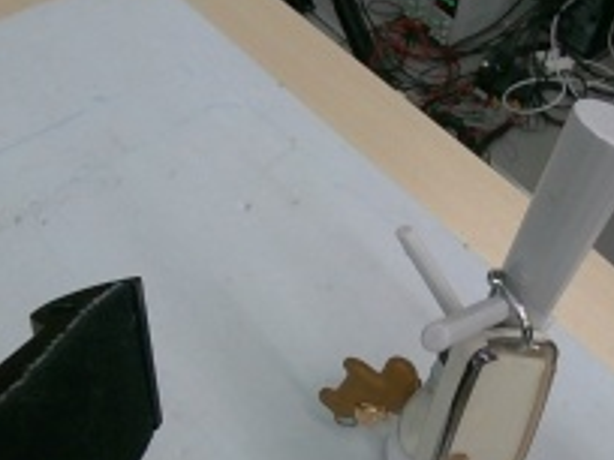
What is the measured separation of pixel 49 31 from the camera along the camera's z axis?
559mm

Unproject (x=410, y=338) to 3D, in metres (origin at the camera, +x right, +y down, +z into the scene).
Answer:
(0.064, 0.066, 0.390)

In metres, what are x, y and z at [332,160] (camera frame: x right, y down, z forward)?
(0.020, -0.049, 0.478)

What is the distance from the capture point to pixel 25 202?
453mm

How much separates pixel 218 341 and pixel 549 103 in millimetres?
1239

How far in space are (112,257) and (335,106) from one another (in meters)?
0.216

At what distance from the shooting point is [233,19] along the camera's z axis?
1.978 ft

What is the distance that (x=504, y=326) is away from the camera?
0.192 m

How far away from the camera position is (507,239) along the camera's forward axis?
461 mm

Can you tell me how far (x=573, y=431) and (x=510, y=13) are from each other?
142.0 centimetres

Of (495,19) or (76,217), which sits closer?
(76,217)

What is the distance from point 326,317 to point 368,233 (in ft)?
0.232

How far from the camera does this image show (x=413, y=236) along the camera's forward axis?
0.236 meters

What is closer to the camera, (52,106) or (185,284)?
(185,284)

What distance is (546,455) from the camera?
13.41 inches

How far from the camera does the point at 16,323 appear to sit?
1.313 ft

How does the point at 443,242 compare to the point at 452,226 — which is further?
the point at 452,226

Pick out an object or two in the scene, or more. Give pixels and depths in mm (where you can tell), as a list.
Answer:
- keyring tag (489, 419)
- small brown charm (368, 386): 346 mm
